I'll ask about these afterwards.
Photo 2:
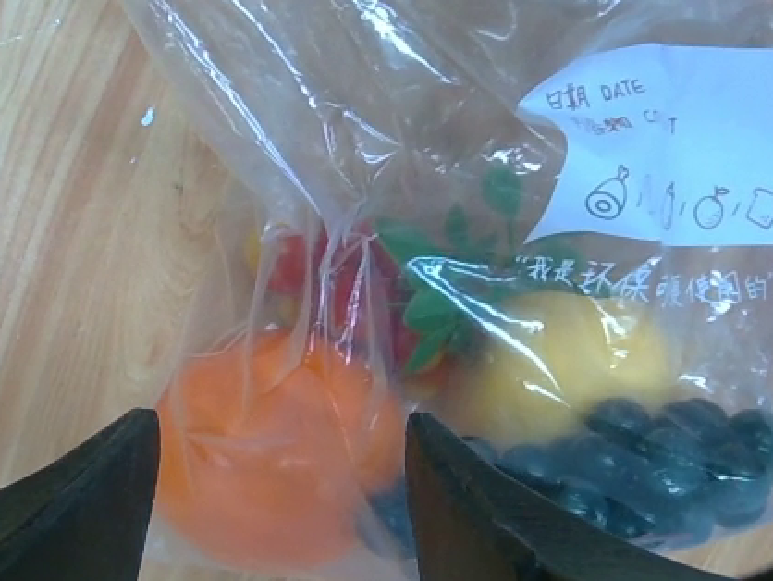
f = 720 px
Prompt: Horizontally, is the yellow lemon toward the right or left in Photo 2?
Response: right

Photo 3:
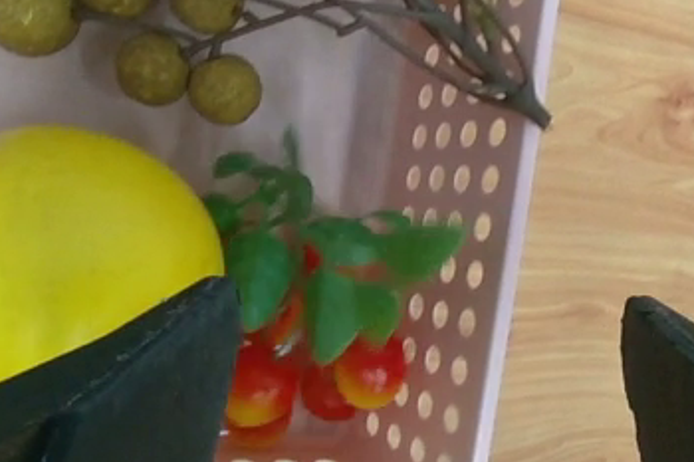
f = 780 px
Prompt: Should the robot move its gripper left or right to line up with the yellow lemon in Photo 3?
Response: left

